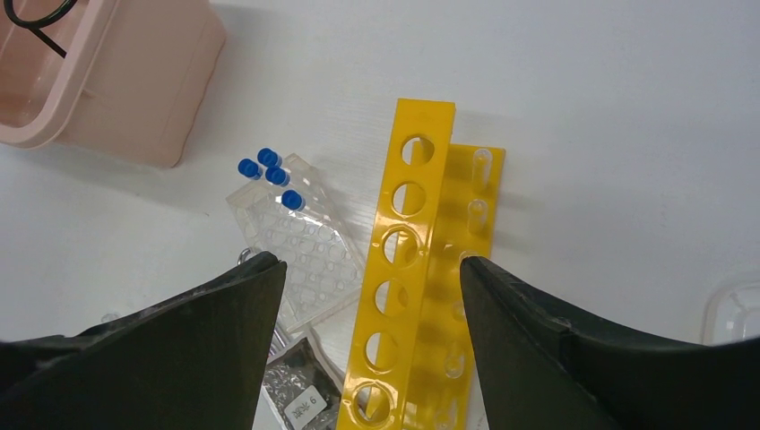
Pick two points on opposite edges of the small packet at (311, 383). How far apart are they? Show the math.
Real size ≈ 5.8 cm
Opposite edges: (272, 408), (335, 369)
Apparent size = √((335 - 272)² + (408 - 369)²) = 74 px
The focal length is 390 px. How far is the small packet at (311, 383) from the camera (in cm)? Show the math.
Distance = focal length · real size / apparent size = 390 · 5.8 / 74 = 30.6 cm
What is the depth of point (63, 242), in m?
0.417
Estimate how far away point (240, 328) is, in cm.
10.4
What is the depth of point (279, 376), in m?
0.322
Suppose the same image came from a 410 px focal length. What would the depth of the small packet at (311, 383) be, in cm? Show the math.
Distance = focal length · real size / apparent size = 410 · 5.8 / 74 = 32.1 cm
